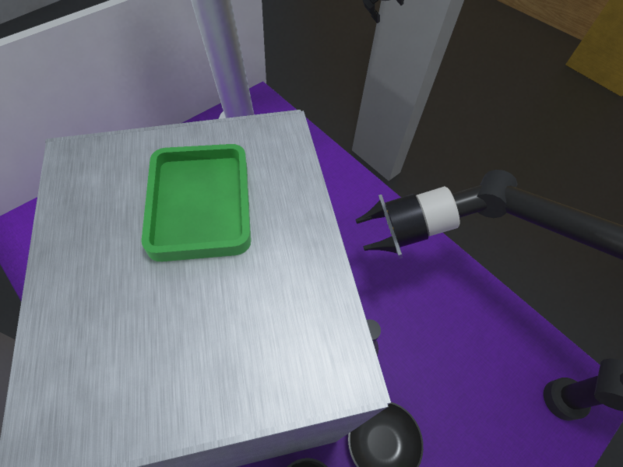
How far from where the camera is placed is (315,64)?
8.390 feet

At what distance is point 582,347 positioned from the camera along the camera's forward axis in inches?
66.32

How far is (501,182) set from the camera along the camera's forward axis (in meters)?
0.64

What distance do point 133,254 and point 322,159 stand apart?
27.67 inches

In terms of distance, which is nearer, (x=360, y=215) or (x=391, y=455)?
(x=391, y=455)

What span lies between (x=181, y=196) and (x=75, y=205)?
111 millimetres

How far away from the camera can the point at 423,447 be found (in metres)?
0.67

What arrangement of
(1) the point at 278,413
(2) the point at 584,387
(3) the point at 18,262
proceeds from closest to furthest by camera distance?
(1) the point at 278,413 < (2) the point at 584,387 < (3) the point at 18,262

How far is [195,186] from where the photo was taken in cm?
44.1

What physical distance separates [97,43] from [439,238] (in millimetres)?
832

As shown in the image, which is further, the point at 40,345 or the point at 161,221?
the point at 161,221

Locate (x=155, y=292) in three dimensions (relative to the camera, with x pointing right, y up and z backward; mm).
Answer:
(-148, -56, -378)

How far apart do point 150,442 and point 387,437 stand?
51.0 centimetres

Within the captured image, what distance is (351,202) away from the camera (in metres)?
0.97

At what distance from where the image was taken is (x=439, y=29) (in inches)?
54.45

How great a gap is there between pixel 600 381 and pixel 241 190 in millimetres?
628

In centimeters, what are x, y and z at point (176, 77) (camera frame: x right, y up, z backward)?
(-32.8, 37.9, -97.2)

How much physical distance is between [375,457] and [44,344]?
0.56m

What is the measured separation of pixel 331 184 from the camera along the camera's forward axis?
996 mm

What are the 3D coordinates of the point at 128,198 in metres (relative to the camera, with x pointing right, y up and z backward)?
(-0.198, 0.037, -0.431)

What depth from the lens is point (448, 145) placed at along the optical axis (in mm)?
2251

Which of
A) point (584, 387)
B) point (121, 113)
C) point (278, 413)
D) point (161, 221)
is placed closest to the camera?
point (278, 413)

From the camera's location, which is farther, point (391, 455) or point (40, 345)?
point (391, 455)
